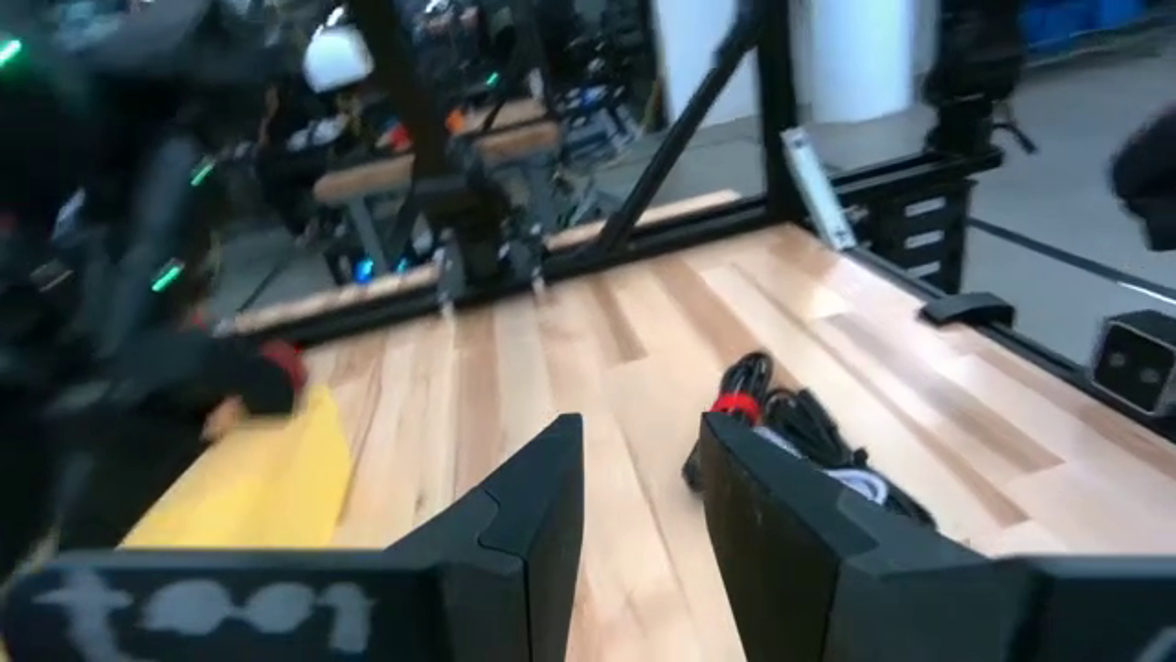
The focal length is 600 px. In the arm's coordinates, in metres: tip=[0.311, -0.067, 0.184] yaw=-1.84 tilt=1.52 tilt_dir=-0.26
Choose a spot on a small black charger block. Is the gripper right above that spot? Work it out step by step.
Small black charger block: at (1132, 365)
Where the gripper would land: below the image
Offset right in the image ≈ 0.274 m
Offset up in the image ≈ 0.207 m
Image right, in the arm's axes = (cos(yaw), sin(yaw)) = (cos(-1.84), sin(-1.84)) = (-0.266, -0.964)
Image up, in the arm's axes = (-sin(yaw), cos(yaw)) = (0.964, -0.266)
Move = offset right × image right + offset up × image up = 0.274 × (-0.266, -0.964) + 0.207 × (0.964, -0.266) = (0.127, -0.319) m
Goal = tip + move = (0.311, -0.067) + (0.127, -0.319) = (0.438, -0.386) m
Length of the move = √(0.127² + (-0.319)²) = 0.343 m
Lined up (within 0.02 m)? 0.343 ≥ 0.02, so no
